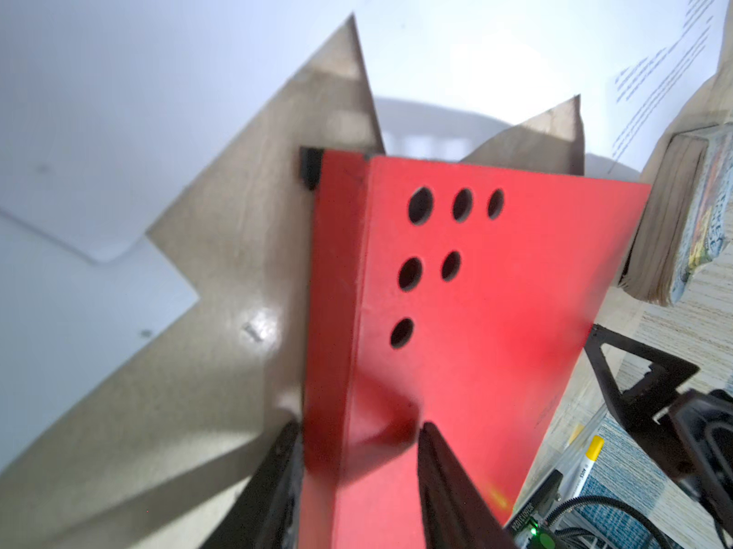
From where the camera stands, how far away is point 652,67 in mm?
153

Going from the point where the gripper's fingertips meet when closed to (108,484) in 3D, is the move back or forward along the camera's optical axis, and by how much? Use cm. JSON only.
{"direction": "back", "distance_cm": 3.0}

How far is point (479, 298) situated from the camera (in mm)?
105

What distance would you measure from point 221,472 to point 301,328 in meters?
0.041

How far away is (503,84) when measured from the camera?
92 mm

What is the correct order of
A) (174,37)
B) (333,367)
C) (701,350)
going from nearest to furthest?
(174,37), (333,367), (701,350)

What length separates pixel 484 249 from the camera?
9.6 cm

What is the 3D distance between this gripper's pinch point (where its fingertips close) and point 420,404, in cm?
2.2

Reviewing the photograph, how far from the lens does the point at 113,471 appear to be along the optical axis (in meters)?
0.065

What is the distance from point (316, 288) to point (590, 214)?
14.4cm

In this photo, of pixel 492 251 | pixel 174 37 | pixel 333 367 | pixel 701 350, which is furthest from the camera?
pixel 701 350

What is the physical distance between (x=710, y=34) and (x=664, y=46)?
80 mm

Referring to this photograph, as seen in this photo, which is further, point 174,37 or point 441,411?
point 441,411

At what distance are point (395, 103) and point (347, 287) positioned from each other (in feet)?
0.139

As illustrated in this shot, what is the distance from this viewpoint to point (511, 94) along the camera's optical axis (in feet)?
0.314

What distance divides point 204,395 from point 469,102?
0.323 ft

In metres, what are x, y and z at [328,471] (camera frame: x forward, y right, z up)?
(0.087, -0.011, -0.052)

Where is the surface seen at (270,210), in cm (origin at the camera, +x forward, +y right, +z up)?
(6.5, -2.0, 1.3)

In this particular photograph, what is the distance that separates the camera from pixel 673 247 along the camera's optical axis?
25.0cm

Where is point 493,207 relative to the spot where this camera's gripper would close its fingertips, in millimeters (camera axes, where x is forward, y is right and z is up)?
(0, 41, 68)

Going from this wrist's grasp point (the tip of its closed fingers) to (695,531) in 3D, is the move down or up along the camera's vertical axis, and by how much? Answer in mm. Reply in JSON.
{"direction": "down", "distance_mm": 356}

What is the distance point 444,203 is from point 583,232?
4.55 inches

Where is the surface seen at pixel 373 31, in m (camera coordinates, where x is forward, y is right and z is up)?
(0.064, 0.001, 0.048)

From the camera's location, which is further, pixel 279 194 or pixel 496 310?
pixel 496 310

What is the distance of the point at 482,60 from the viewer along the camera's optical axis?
84mm

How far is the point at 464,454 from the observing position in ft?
0.456

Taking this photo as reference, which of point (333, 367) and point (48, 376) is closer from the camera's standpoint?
point (48, 376)
